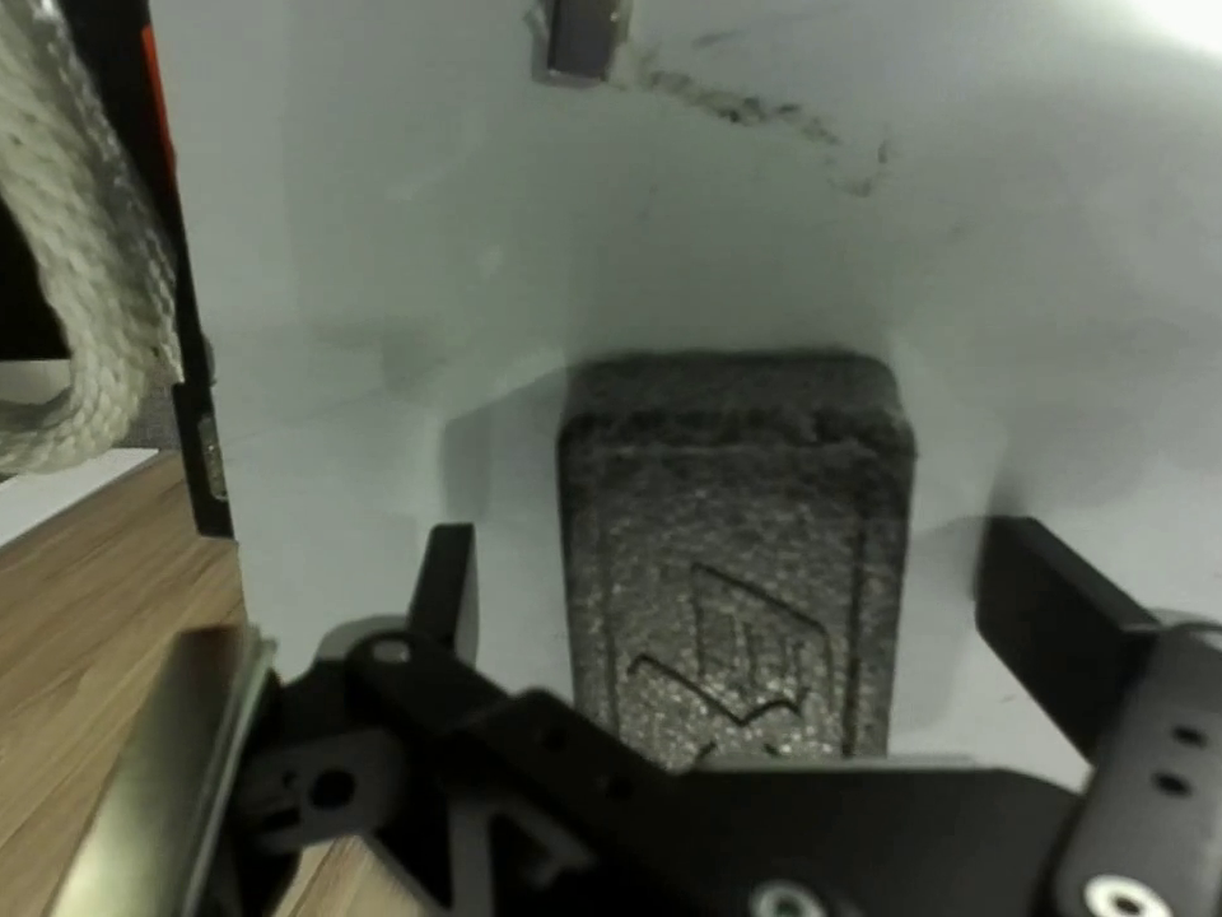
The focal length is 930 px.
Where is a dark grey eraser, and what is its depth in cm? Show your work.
Location: (745, 535)
Opposite edges: (565, 565), (905, 551)
Size in the image = √((905 − 565)² + (565 − 551)²) = 340 px
Physical size ≈ 5.0 cm
Distance from the camera = focal length × physical size / size in the image = 930 × 5.0 / 340 = 13.7 cm
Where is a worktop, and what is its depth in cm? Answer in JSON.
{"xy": [363, 243], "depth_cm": 15.9}
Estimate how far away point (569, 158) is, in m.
0.148
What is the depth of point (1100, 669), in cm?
12.7
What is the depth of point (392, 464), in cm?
17.4
